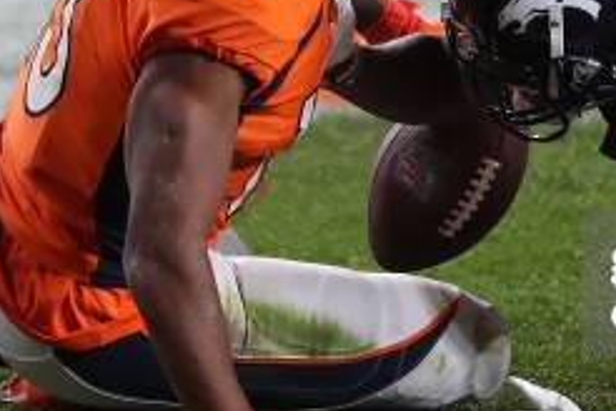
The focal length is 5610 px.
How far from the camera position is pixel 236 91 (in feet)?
21.2

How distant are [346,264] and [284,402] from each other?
143 centimetres

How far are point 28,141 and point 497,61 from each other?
0.78 metres

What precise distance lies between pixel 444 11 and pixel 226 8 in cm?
44

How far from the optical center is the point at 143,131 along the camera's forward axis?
20.9 feet

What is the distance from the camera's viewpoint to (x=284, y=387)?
281 inches

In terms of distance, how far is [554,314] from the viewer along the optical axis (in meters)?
8.04

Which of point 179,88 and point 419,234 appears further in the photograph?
point 419,234

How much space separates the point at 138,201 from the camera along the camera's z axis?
249 inches

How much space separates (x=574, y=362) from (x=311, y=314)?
546 mm

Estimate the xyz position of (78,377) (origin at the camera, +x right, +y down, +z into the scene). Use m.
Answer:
(-0.29, 0.22, 7.14)

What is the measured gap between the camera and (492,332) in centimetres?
731

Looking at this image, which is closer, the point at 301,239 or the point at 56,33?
the point at 56,33

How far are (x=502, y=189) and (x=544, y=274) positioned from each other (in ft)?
2.82

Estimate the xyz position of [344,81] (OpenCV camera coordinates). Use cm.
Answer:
(5, -16, 746)

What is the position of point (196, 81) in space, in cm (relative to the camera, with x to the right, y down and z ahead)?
(-13, -14, 641)

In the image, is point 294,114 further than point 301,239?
No

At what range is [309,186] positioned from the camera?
9496mm

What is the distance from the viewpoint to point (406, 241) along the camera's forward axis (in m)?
7.66

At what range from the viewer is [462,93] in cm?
752

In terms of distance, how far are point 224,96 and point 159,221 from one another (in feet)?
0.70
